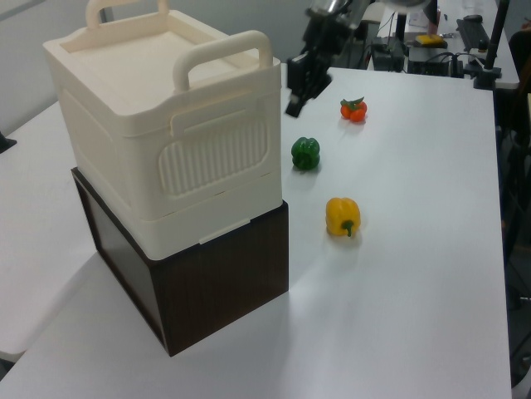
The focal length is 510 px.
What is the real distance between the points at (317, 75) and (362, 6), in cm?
13.6
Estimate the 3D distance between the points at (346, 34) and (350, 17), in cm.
3.0
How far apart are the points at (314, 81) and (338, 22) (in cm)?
10.9
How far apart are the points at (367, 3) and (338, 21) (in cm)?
5.7
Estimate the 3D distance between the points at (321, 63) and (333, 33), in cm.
6.2
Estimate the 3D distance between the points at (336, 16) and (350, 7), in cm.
2.7
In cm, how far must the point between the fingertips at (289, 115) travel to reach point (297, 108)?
2.2
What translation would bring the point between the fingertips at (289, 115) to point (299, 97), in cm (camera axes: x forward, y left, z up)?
-2.1, -1.5, 2.9
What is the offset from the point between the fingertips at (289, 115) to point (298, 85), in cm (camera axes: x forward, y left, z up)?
-5.3, -1.2, 4.5
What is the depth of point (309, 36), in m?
0.867
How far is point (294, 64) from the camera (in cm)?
85.4
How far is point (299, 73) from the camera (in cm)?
86.1
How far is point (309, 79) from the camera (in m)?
0.888
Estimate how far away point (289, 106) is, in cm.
91.6
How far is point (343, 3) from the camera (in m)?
0.832
